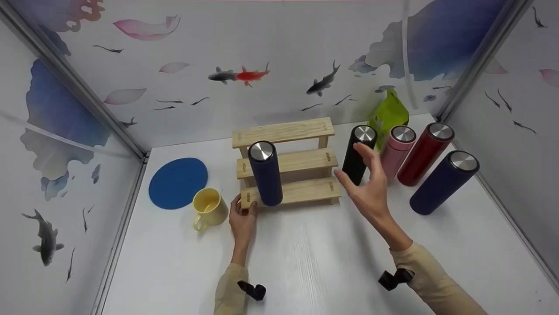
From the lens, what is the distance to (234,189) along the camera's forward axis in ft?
2.557

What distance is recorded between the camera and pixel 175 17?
577 mm

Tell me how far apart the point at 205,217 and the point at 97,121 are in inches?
18.61

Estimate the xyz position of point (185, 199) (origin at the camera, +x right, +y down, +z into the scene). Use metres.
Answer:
(-0.303, 0.141, 0.780)

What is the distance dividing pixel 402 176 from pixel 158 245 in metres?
0.770

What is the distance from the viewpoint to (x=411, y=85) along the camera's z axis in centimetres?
80.3

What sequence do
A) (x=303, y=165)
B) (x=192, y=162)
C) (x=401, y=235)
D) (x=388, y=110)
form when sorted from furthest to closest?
(x=192, y=162)
(x=388, y=110)
(x=303, y=165)
(x=401, y=235)

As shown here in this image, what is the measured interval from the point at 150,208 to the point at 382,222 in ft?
2.283

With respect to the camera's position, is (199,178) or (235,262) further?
(199,178)

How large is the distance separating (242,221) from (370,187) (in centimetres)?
34.4

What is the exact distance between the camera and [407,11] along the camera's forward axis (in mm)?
610

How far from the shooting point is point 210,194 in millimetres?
673

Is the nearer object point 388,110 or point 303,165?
point 303,165

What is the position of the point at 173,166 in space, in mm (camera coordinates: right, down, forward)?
(-374, 36, 850)

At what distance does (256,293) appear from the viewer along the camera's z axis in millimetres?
534

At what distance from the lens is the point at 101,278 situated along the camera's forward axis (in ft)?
2.284

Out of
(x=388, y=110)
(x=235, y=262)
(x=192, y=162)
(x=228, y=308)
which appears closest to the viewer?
(x=228, y=308)

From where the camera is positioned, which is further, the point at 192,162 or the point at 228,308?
the point at 192,162

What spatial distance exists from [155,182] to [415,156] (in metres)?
0.837

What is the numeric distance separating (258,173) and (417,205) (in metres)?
0.482

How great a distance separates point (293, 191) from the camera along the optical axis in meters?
0.698

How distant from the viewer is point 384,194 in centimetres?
42.6

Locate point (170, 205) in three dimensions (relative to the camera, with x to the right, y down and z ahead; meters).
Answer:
(-0.348, 0.160, 0.771)
